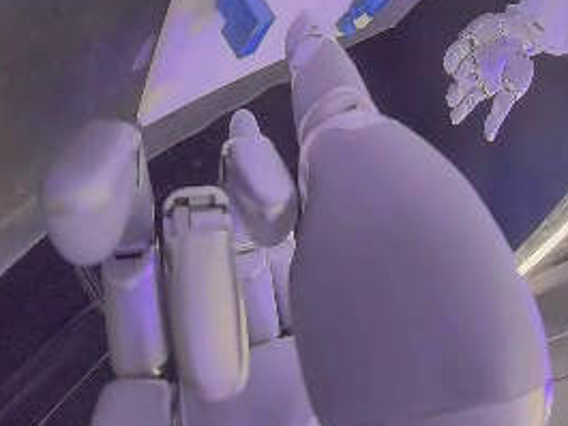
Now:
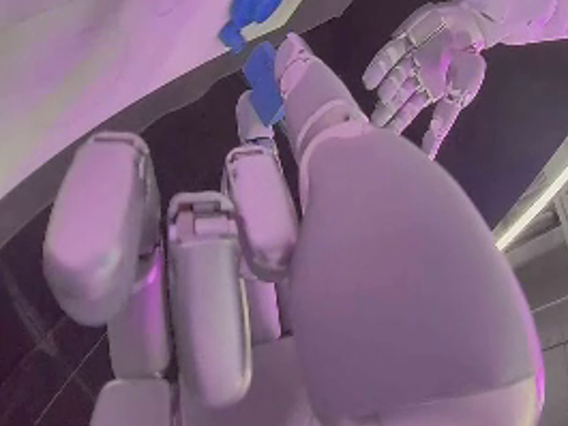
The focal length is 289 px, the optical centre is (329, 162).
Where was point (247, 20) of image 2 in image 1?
[361, 13]
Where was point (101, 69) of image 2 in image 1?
[279, 22]
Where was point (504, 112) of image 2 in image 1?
[537, 131]
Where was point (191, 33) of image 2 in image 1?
[326, 14]
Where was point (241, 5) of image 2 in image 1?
[360, 1]
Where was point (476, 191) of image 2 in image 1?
[508, 207]
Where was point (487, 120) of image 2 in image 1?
[521, 138]
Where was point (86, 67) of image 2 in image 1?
[276, 15]
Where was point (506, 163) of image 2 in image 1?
[537, 182]
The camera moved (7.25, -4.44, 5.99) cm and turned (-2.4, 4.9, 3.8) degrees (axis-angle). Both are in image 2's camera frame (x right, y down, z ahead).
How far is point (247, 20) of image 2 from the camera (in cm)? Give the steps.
Same point in image 1: (361, 13)
Lens distortion: too large to triangulate
Estimated depth ≈ 23.5 cm
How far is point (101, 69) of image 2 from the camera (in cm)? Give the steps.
Same point in image 1: (279, 22)
Lens distortion: too large to triangulate
Estimated depth ≈ 13.3 cm
